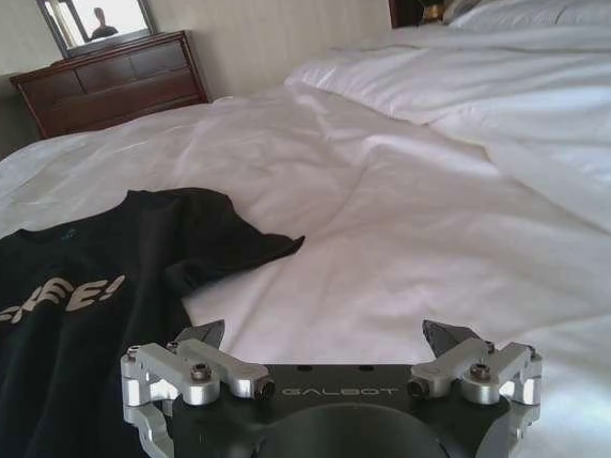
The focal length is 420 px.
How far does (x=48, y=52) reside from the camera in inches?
119.86

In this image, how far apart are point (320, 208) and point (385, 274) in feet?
0.615

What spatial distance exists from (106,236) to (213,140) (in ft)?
1.186

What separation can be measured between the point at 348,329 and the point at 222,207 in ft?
0.944

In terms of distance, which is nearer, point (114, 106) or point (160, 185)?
point (160, 185)

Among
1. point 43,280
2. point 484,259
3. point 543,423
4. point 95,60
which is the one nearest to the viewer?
point 543,423

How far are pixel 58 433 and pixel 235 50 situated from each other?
3.390 meters

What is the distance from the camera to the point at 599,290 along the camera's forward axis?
0.870 ft

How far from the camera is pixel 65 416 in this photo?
286 mm

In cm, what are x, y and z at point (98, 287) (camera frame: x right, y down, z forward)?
(-24.0, 6.8, 48.2)

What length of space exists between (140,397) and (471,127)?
0.529m

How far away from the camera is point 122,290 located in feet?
1.492

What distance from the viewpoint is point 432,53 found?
75.5 centimetres

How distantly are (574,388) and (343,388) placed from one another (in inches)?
6.55

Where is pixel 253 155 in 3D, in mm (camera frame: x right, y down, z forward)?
(-91, -130, 737)

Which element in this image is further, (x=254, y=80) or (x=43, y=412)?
(x=254, y=80)

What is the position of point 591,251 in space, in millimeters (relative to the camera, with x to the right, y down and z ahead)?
(204, 16, 297)

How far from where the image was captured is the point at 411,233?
0.401 metres

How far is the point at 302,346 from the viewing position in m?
0.313

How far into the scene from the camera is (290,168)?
2.162ft

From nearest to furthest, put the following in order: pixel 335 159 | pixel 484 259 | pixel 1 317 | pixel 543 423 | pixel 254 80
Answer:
1. pixel 543 423
2. pixel 484 259
3. pixel 1 317
4. pixel 335 159
5. pixel 254 80

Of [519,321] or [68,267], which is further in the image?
[68,267]

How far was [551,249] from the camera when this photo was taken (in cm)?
31.5
